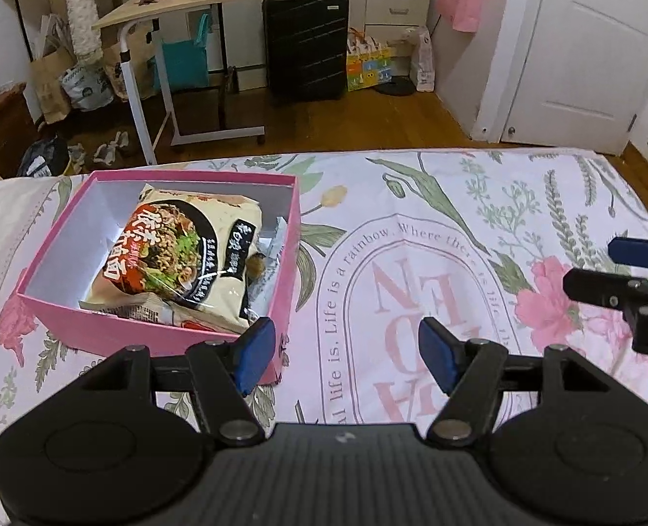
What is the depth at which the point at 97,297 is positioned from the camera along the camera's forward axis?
26.3cm

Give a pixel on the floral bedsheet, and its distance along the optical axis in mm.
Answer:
(436, 251), 468 mm

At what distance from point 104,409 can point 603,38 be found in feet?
5.919

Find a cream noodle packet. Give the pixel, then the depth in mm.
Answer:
(178, 255), 302 mm

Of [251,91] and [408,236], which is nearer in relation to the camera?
[408,236]

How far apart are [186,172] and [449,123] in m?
1.445

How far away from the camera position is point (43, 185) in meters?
0.588

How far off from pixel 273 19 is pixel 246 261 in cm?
136.4

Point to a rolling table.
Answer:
(202,2)

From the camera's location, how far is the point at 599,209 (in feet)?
1.688

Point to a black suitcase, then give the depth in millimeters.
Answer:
(307, 44), 1363 millimeters

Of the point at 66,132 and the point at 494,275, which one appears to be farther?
the point at 66,132

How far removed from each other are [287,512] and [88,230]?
49.7 centimetres

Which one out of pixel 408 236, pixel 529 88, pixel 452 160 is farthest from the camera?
pixel 529 88

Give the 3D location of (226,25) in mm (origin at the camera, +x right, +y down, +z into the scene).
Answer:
(-464, -1079, 1373)

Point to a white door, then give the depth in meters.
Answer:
(597, 36), 0.969 meters

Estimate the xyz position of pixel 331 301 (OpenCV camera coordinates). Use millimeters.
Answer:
(9, 45, 428)

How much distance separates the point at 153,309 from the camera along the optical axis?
29.0 cm

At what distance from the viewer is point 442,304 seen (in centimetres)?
41.8

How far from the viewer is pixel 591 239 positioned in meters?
0.473

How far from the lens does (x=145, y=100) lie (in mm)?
1357

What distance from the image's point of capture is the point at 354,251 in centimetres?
47.5

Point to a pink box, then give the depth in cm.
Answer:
[163,328], 28.1 cm
